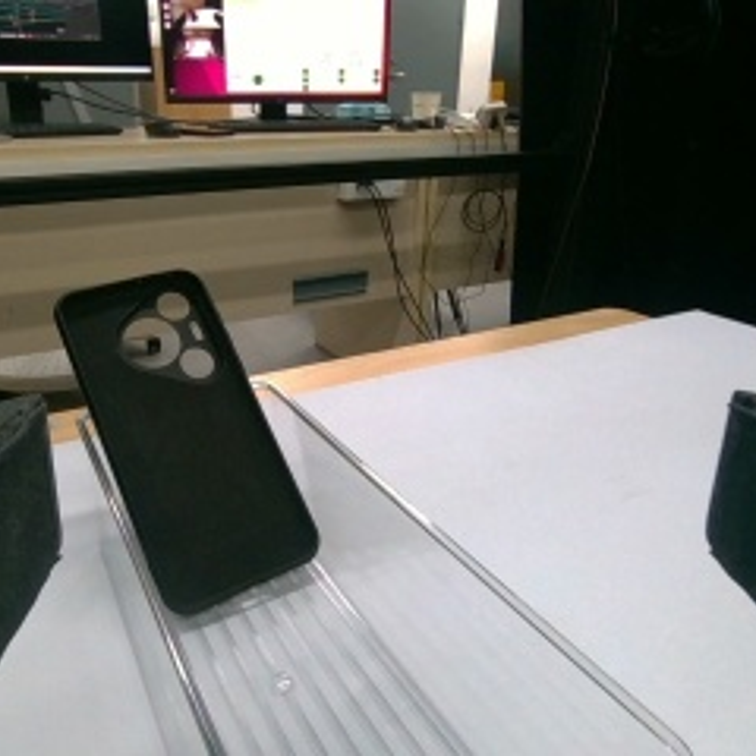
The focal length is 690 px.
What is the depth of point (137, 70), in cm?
171.0
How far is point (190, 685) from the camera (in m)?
0.17
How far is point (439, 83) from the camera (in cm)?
287.4
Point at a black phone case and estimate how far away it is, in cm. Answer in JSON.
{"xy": [218, 511], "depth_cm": 31.8}
